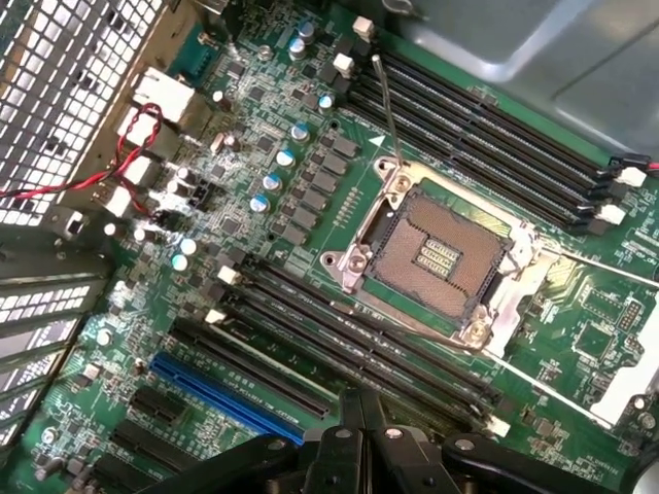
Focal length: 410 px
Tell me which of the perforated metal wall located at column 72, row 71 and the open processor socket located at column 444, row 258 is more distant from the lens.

The open processor socket, I'd say.

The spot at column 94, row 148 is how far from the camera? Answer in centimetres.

Estimated at 17.8 cm.

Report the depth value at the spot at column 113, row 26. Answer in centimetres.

Maybe 15.5 cm.

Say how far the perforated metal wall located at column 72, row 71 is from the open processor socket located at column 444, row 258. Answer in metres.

Close to 0.179 m.

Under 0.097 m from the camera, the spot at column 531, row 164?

no

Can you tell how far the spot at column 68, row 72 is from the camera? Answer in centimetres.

About 14.7 cm.

